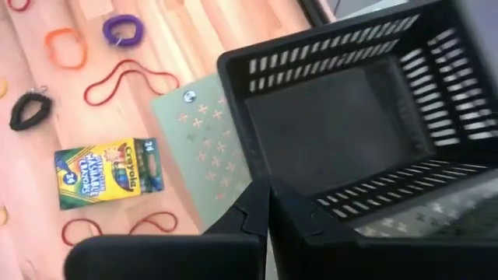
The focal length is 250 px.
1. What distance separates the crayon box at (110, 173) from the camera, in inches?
~12.0 in.
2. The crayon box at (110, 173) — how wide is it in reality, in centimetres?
~6.8 cm.
